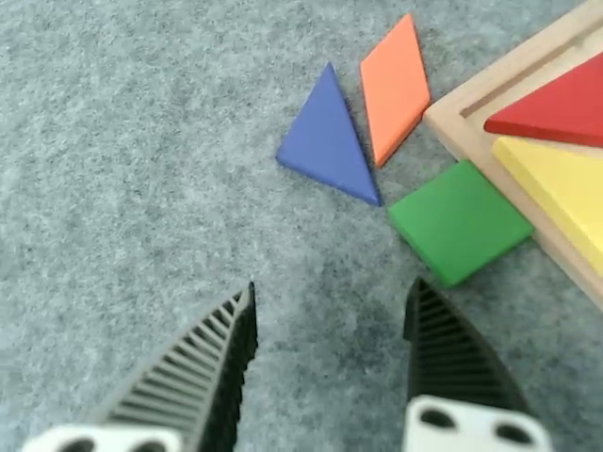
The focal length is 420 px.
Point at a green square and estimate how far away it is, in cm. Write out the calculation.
Position in the image: (458, 221)
Endpoints: (415, 251), (501, 194)
Apparent size = sqrt((501 - 415)^2 + (251 - 194)^2) = 103 px
Real size ≈ 3.6 cm
Distance from the camera = focal length * real size / apparent size = 420 * 3.6 / 103 = 14.7 cm
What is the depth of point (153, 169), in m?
0.195
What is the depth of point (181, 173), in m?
0.191
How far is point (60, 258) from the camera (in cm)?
18.7
